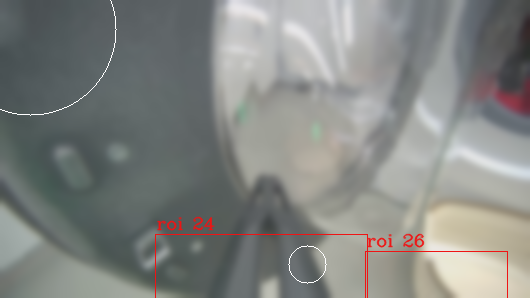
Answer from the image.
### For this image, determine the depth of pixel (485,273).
Approx. 395 mm.

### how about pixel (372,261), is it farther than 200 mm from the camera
Yep.

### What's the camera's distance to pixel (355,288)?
Approx. 415 mm.

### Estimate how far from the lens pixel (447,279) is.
Approx. 403 mm.

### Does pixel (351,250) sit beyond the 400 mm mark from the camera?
Yep.

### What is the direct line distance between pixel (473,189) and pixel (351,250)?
Approx. 269 mm.

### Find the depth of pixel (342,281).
Approx. 426 mm.

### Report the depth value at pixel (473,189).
Approx. 370 mm.

